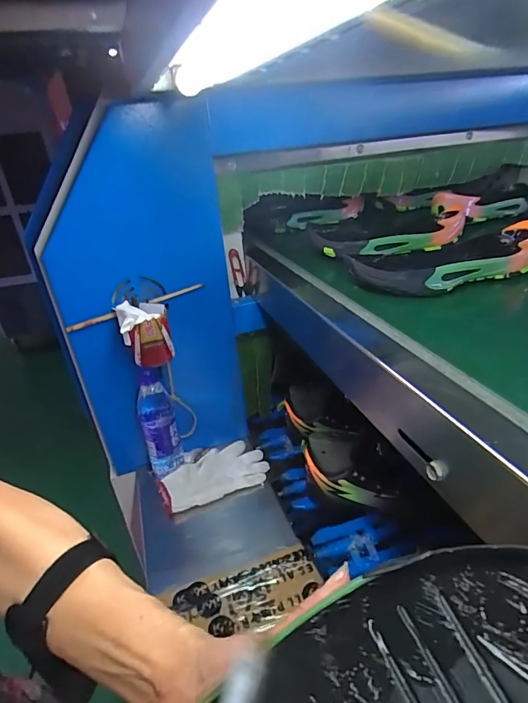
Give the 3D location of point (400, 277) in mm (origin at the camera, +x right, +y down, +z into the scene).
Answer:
(171, -92, 516)

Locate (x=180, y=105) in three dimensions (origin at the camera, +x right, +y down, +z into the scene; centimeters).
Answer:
(-12.2, -35.7, 60.1)

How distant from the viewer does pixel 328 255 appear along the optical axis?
2.199ft

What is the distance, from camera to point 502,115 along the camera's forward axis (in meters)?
0.870

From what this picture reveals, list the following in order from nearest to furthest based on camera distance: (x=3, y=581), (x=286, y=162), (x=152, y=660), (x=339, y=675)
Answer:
(x=339, y=675) < (x=152, y=660) < (x=3, y=581) < (x=286, y=162)

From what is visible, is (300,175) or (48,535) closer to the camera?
(48,535)

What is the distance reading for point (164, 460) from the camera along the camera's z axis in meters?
0.810

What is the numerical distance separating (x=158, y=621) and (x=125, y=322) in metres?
0.447

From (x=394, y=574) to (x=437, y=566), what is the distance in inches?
0.95

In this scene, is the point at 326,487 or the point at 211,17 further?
the point at 326,487

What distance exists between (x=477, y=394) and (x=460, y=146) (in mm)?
643

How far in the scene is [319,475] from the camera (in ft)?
2.398

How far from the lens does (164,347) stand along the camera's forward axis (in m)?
0.667

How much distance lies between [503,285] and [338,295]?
0.741 ft

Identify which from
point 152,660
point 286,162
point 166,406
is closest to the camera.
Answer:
point 152,660

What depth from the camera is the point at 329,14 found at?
0.230 m

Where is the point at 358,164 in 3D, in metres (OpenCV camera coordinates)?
(0.170, -0.339, 0.747)

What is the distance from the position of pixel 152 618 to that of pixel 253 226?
29.53 inches

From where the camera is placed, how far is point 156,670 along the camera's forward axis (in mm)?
252

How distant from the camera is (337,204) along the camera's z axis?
0.913 metres

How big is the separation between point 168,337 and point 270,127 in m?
0.658

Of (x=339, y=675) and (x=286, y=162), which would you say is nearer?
(x=339, y=675)

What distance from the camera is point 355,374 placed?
44.6cm
